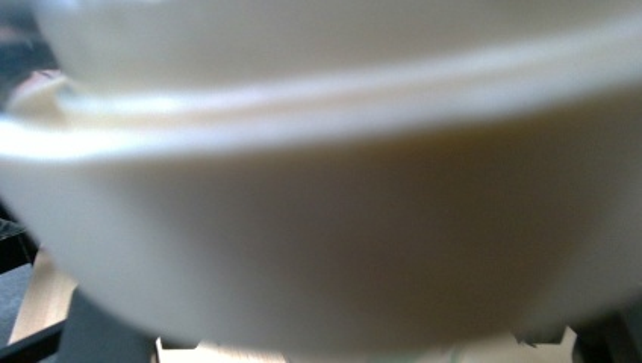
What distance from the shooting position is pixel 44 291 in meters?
0.284

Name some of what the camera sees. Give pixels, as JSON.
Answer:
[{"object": "white cup", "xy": [326, 227]}]
